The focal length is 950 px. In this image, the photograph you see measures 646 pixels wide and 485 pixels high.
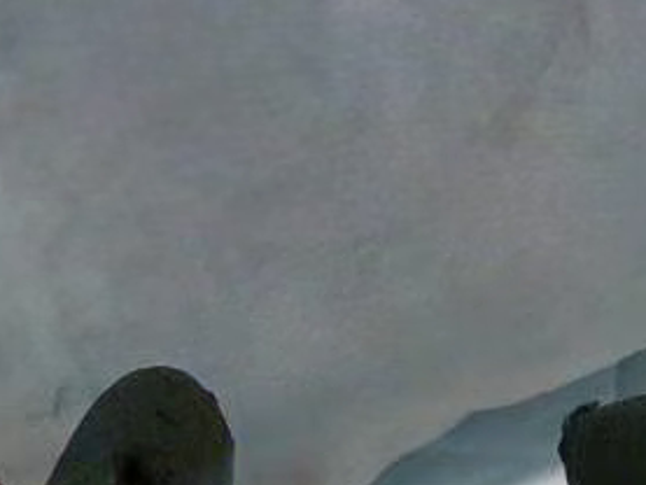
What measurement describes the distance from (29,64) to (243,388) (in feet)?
0.282

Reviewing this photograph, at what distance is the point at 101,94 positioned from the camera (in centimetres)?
21.1

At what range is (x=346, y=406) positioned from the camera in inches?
8.78

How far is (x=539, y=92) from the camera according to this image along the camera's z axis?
220mm

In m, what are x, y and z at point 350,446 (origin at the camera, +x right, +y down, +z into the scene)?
(0.007, 0.050, 0.228)

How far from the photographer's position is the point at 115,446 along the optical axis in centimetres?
8.0

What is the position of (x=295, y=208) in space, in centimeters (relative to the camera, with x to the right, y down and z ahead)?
(-0.6, -0.7, 21.2)

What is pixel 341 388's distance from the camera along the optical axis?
0.221m

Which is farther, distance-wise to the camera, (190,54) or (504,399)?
(504,399)

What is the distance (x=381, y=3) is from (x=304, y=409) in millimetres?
93

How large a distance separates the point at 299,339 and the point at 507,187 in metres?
0.059

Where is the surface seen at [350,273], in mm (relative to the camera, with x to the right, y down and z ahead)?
(6, 8, 216)

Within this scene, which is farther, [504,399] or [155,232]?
[504,399]

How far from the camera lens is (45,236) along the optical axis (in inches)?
8.39

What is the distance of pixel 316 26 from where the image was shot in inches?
8.38

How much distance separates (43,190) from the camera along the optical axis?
21.2 cm

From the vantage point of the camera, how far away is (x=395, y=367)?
22.4 cm

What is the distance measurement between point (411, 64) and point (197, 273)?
6.6cm

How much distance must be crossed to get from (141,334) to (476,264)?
0.261 ft

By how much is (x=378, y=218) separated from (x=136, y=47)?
0.212 ft
